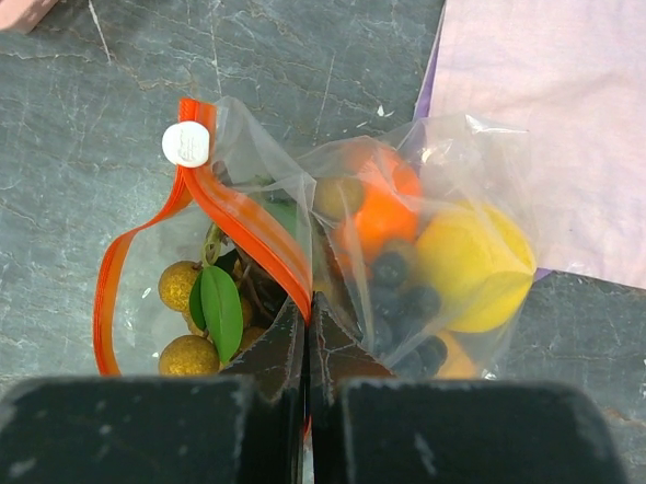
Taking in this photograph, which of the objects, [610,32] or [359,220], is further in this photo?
[610,32]

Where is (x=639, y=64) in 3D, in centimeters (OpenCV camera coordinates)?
(21.9, -12.3, 30.0)

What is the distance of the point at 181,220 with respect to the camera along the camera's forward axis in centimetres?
31.3

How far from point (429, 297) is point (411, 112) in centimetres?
13.8

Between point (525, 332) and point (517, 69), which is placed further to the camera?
point (525, 332)

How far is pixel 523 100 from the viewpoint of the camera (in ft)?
1.017

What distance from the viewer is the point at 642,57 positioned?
29.9 centimetres

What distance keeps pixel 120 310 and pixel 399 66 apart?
0.902 ft

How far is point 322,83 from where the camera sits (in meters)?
0.315

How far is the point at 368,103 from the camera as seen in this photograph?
0.317m

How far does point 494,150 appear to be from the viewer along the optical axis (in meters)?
0.315

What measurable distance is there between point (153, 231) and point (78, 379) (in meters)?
0.299

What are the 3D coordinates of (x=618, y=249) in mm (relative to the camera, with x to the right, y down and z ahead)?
(219, 5, 319)

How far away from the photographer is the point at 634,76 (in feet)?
0.988

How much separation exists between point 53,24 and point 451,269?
331mm

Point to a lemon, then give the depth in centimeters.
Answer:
(477,260), 28.0 centimeters

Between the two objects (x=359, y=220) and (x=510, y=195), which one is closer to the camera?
(x=359, y=220)

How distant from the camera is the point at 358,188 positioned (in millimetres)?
285
